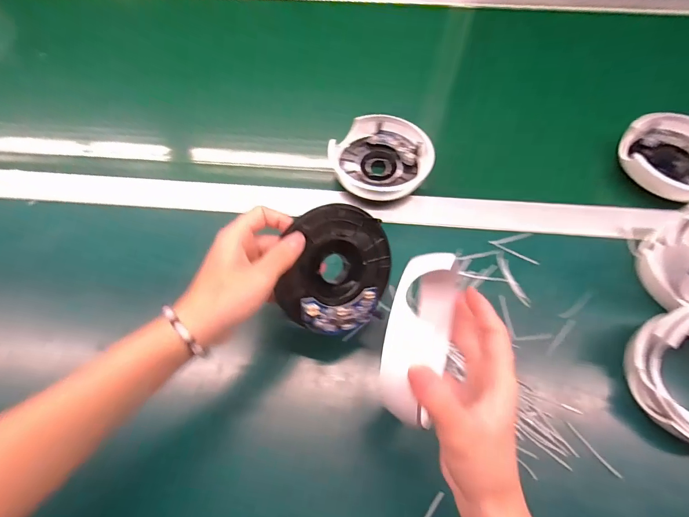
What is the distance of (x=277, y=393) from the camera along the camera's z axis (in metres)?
0.401

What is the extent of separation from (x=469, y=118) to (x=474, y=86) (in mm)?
57

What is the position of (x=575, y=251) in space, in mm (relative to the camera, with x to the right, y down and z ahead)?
(258, -7, 421)

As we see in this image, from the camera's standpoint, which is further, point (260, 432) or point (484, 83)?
point (484, 83)

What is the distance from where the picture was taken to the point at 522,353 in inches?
14.33

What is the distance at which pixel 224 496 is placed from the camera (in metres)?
0.352

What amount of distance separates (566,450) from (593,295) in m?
0.160

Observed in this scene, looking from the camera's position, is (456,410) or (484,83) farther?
(484,83)

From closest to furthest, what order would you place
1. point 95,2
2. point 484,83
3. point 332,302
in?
1. point 332,302
2. point 484,83
3. point 95,2

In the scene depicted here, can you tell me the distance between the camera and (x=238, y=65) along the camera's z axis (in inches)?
36.91

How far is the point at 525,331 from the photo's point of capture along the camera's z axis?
371 mm

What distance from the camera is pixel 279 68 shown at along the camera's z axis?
3.198 ft

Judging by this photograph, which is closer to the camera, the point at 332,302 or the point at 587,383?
the point at 332,302

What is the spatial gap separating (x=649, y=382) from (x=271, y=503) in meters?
0.372

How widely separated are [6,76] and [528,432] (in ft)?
4.143

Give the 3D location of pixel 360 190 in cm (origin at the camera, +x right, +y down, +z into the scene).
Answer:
(1.8, -8.0, 43.3)

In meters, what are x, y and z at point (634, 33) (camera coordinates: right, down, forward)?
(0.427, -0.332, 0.564)

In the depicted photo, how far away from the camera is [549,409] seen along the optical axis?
342mm

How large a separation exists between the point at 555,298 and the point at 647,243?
0.415 ft

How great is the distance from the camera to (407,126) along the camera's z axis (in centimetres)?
45.1

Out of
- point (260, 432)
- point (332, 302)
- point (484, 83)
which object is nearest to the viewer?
point (332, 302)

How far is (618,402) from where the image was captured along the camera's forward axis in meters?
0.355

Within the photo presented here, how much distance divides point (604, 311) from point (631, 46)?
1.470ft
